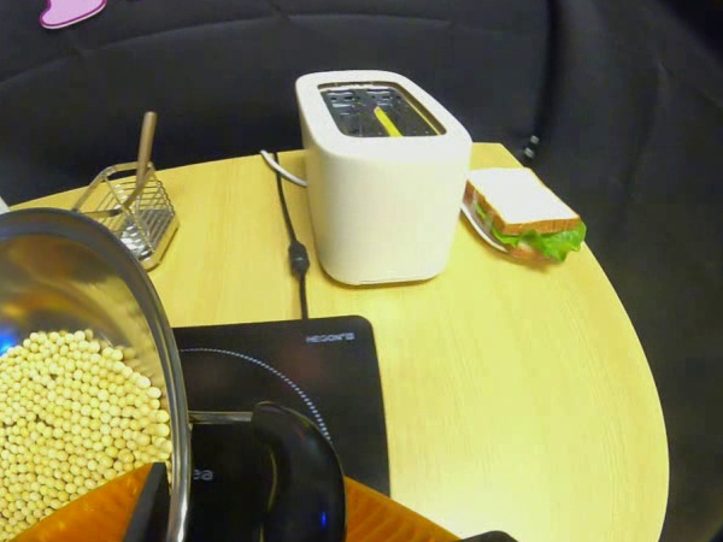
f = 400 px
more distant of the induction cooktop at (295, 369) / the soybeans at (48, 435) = the induction cooktop
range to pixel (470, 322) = 0.346 m
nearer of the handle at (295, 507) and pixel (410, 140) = the handle at (295, 507)
